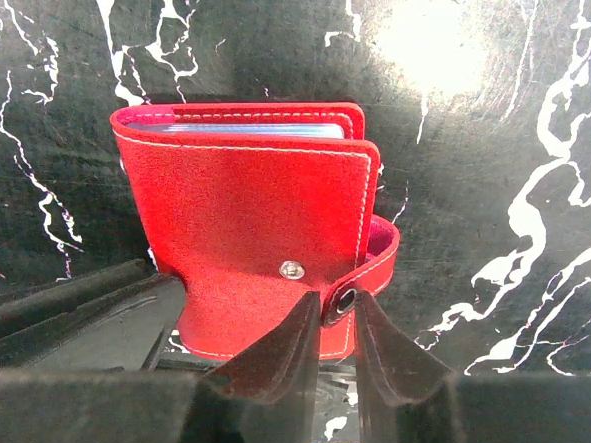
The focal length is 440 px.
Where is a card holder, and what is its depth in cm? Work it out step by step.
Position in the image: (265, 230)
Edges: (145, 232), (396, 230)
Size in pixels = sqrt((396 - 145)^2 + (232 - 230)^2) = 251 px
Physical size ≈ 8.5 cm
Depth = focal length * physical size / size in pixels = 440 * 8.5 / 251 = 14.9 cm
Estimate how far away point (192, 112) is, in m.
0.131
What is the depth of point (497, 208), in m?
0.167
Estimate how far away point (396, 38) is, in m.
0.124
